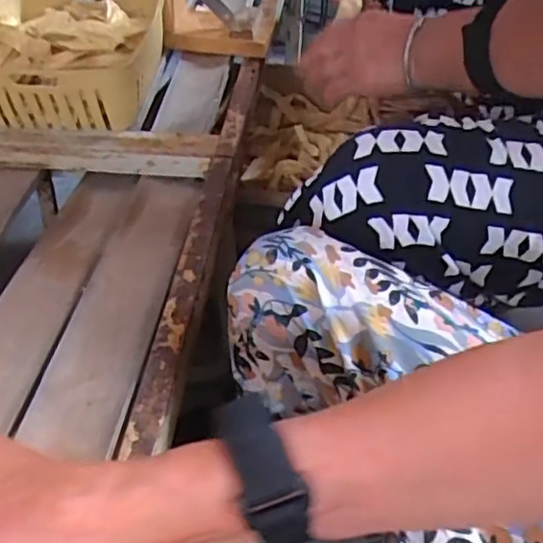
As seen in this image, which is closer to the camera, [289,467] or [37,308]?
[289,467]

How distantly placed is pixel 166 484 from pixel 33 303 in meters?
0.27

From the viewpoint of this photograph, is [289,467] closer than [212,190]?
Yes

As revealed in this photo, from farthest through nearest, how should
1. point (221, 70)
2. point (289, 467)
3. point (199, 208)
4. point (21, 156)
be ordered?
1. point (221, 70)
2. point (21, 156)
3. point (199, 208)
4. point (289, 467)

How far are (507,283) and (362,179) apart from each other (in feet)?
0.48

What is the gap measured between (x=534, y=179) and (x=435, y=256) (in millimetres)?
87

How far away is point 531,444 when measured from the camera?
248 millimetres

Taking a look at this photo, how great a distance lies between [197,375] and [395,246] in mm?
473

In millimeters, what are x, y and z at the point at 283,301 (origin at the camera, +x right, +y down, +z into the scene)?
(7, 18, 391)

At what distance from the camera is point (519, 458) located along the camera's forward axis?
0.814 ft

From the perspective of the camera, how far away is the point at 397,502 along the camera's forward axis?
25.2 cm

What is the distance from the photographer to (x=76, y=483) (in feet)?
0.78

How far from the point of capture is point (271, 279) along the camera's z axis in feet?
1.30

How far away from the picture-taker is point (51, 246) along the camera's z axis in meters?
0.52

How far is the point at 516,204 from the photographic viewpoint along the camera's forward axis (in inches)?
17.93

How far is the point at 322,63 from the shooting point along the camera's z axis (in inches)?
23.63

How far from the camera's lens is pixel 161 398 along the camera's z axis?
40.3 centimetres

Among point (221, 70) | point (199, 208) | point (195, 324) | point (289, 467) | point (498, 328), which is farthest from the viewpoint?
point (221, 70)

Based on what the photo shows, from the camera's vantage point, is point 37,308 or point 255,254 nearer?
point 255,254

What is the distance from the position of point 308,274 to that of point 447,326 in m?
0.09

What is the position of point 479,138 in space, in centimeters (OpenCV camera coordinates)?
(14.9, -9.6, 47.0)

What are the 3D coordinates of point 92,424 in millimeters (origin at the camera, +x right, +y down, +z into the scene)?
(-108, 92, 391)

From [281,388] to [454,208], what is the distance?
170 millimetres
